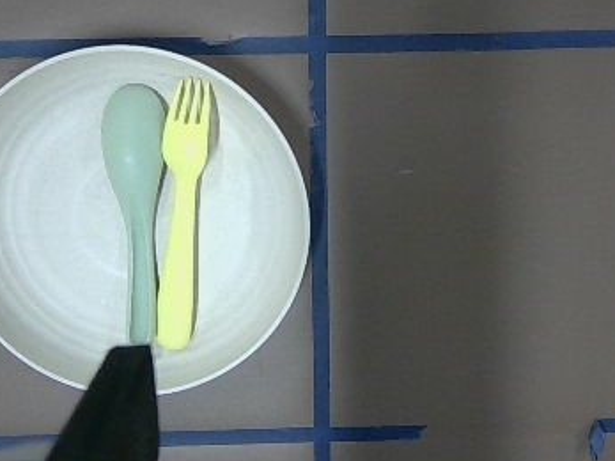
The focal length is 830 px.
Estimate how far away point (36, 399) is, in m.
0.504
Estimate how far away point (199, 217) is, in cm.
47.7
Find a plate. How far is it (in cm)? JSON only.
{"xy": [31, 213], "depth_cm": 47.5}
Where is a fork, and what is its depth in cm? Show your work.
Position in the image: (188, 119)
Opposite edges: (169, 348), (190, 78)
Apparent size = √((190 − 169)² + (348 − 78)²) = 271 px
Physical size ≈ 15.6 cm
Depth = focal length × physical size ÷ apparent size = 830 × 15.6 ÷ 271 = 47.8 cm
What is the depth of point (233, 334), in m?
0.481
